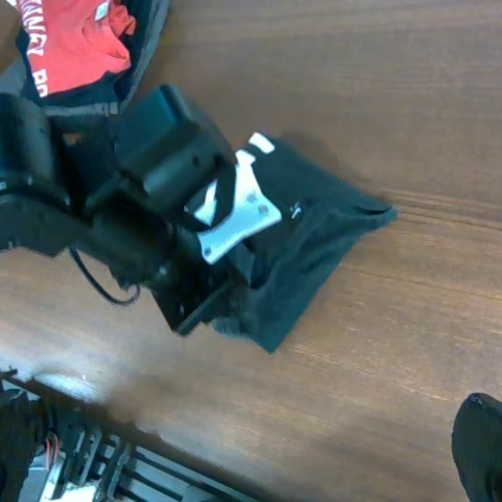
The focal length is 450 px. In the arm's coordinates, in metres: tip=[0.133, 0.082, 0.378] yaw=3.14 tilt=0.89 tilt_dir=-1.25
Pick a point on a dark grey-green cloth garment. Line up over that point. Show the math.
Dark grey-green cloth garment: at (286, 260)
Where the gripper would land: (398, 435)
Offset right in the image ≈ -0.092 m
Offset up in the image ≈ 0.177 m
Image right, in the arm's axes = (cos(yaw), sin(yaw)) = (cos(3.14), sin(3.14)) = (-1.000, 0.002)
Image up, in the arm's axes = (-sin(yaw), cos(yaw)) = (-0.002, -1.000)
Move = offset right · image right + offset up · image up = -0.092 · (-1.000, 0.002) + 0.177 · (-0.002, -1.000) = (0.092, -0.177) m
Target = tip + move = (0.133, 0.082) + (0.092, -0.177) = (0.225, -0.095) m
Distance to move = √(0.092² + (-0.177)²) = 0.199 m
Already lined up (within 0.02 m)? 0.199 ≥ 0.02, so no
